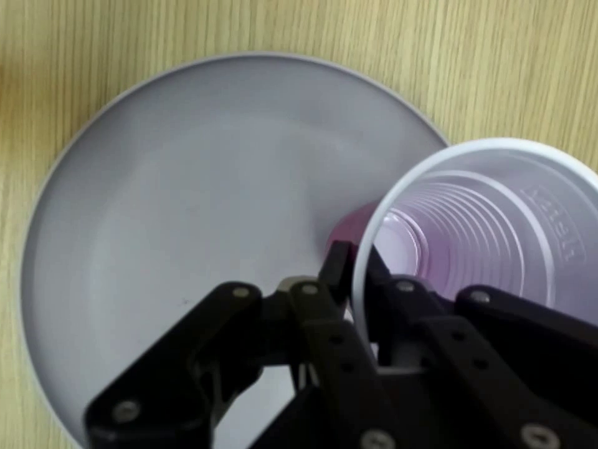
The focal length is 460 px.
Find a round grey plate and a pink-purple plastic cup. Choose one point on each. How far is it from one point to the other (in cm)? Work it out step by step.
Round grey plate: pixel (204, 186), depth ≈ 25.8 cm
Pink-purple plastic cup: pixel (484, 242), depth ≈ 19.2 cm
Difference across the image ≈ 13.0 cm
Depth difference = 25.8 - 19.2 = 6.6 cm
Distance = √(difference across the image² + depth difference²) = √(13.0² + 6.6²) = 14.6 cm
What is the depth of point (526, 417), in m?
0.07
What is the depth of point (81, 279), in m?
0.26
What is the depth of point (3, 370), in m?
0.27
